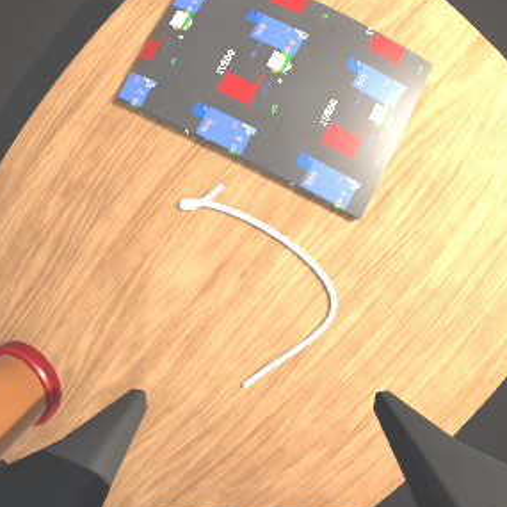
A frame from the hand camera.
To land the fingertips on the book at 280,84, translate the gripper 0.015 m to the right, 0.145 m up and 0.201 m forward.
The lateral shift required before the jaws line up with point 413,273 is 0.131 m to the right.
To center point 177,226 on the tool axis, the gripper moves 0.069 m to the left and 0.030 m up.
